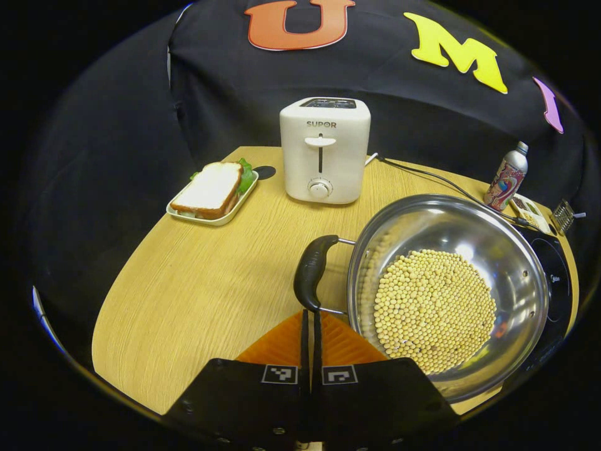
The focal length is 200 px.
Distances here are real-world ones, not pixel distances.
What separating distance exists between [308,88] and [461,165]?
517 millimetres

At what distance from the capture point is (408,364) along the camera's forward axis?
0.058 meters

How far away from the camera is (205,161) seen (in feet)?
1.920

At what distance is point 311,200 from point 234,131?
0.414m

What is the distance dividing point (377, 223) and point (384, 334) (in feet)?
0.409

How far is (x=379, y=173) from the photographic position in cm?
36.4

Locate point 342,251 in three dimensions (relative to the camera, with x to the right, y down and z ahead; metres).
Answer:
(0.051, 0.036, 0.237)

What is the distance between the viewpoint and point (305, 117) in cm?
19.5

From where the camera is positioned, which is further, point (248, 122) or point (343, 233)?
point (248, 122)

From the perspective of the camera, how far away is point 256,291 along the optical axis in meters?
0.201

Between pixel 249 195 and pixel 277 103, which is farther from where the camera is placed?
pixel 277 103

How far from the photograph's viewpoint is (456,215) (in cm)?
19.8

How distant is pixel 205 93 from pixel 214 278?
57.0 cm

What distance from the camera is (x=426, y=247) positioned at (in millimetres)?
218

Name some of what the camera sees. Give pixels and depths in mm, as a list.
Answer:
- pot [449, 288]: 178 mm

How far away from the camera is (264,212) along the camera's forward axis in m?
0.291

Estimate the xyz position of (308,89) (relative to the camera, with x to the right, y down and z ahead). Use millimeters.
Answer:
(13, -397, 400)

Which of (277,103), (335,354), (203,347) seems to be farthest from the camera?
(277,103)
